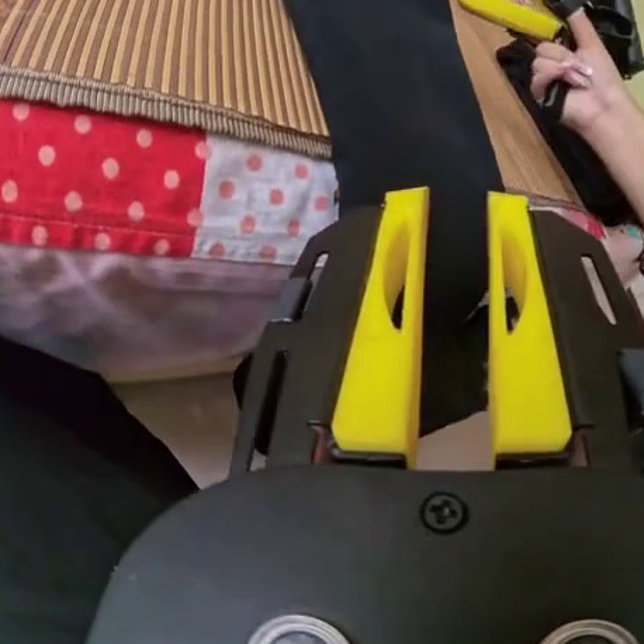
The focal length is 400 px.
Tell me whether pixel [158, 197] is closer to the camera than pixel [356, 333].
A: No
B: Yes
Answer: A: No
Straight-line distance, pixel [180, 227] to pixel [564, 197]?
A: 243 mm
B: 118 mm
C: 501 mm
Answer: C: 501 mm
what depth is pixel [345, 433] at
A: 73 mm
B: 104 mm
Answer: A: 73 mm
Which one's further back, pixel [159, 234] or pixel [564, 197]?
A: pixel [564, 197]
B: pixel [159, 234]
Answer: A: pixel [564, 197]
